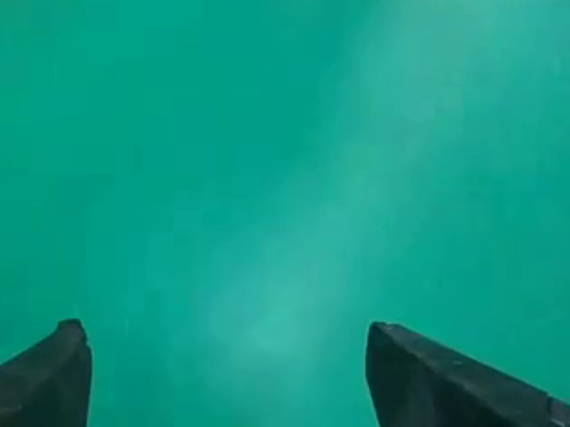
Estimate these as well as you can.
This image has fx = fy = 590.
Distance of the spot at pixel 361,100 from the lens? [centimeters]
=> ~31.3 cm
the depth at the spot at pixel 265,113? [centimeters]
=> ~29.7 cm
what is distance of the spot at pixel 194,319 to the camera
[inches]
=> ~10.3 in
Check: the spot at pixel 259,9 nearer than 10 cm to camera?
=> nope
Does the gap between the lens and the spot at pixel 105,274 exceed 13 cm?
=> yep
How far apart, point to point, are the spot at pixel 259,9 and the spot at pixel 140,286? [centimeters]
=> ~15.6 cm
